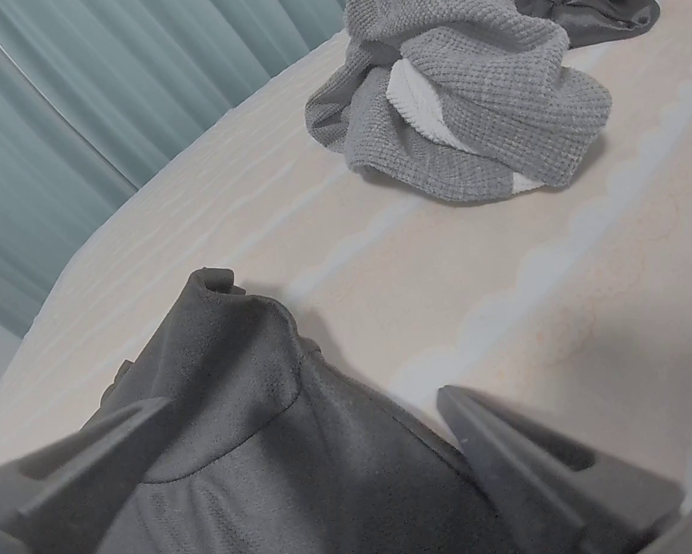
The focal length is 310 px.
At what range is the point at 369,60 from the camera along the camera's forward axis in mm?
188

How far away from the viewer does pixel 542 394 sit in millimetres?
80

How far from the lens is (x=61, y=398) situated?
223 mm

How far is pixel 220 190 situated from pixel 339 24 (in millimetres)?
1146

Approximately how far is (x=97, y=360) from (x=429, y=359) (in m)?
0.288

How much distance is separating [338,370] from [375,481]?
0.132 feet

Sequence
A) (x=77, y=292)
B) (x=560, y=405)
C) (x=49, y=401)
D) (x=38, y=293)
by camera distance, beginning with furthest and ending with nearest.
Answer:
1. (x=38, y=293)
2. (x=77, y=292)
3. (x=49, y=401)
4. (x=560, y=405)

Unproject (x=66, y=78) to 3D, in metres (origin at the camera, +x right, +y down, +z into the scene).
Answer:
(-1.097, -0.783, 0.761)

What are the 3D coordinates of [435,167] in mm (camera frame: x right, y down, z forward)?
(43, -50, 137)

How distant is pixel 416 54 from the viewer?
126 mm

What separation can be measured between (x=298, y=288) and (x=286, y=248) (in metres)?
0.039

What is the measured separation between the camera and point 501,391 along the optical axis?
0.281 feet

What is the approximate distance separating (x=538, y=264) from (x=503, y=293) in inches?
0.66

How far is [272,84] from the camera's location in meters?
0.686

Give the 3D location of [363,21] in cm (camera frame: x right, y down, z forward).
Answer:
(1.7, -15.7, 15.6)

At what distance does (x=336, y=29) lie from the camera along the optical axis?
101.4 centimetres

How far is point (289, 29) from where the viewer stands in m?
0.963

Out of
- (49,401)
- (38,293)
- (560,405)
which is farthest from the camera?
(38,293)

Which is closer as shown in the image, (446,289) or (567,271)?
(567,271)

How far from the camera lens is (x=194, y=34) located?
860mm

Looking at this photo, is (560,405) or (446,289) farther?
(446,289)

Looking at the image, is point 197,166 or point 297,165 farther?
point 197,166

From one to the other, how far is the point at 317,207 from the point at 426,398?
0.137 m
